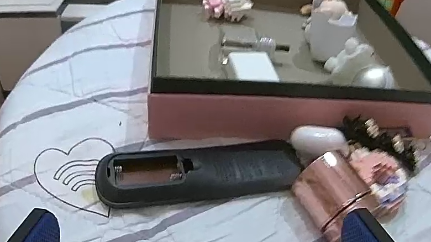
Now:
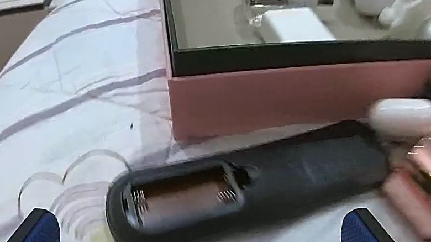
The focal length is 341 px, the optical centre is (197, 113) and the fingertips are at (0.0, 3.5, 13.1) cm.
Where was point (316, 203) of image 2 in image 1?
[239, 191]
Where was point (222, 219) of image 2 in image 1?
[171, 190]
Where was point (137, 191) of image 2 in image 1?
[118, 166]
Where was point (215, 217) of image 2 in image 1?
[166, 188]
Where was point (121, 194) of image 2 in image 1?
[107, 166]
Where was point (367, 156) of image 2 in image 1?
[285, 166]
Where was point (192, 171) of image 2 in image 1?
[155, 156]
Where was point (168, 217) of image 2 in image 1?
[136, 184]
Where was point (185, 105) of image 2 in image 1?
[158, 114]
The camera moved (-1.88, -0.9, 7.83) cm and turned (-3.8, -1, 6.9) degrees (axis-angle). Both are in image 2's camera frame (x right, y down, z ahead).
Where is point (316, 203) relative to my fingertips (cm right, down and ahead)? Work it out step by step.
In image 1: (239, 191)
Lens distortion: too large to triangulate
Estimated depth ≈ 15.1 cm
Right of the camera ≈ 5.6 cm
Down from the camera ≈ 4.3 cm
From the fingertips = (right, down, depth) - fingertips = (5.6, 4.3, 15.1) - (0.0, 3.5, 13.1) = (5.6, 0.8, 2.0) cm
Between the fingers? no
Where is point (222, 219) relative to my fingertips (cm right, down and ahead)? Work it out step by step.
In image 1: (171, 190)
Lens distortion: small
Corrected for the turn = (171, 190) rotated by (3.8, 1, -6.9) degrees = (185, 169)
Parallax in y = 169 - 219 = -50 px
Pixels from centre = 169 - 113 = 56 px
Depth = (focal length · move down - pixels from centre · move ahead) / parallax = (341 · (-0.9) - 56 · 7.83) / (-50) = (-306.9 - 438.48) / (-50) = -745.38 / (-50) = 14.9 cm
Right of the camera ≈ 1.1 cm
Down from the camera ≈ 4.8 cm
From the fingertips = (right, down, depth) - fingertips = (1.1, 4.8, 14.9) - (0.0, 3.5, 13.1) = (1.1, 1.3, 1.8) cm
Between the fingers? maybe
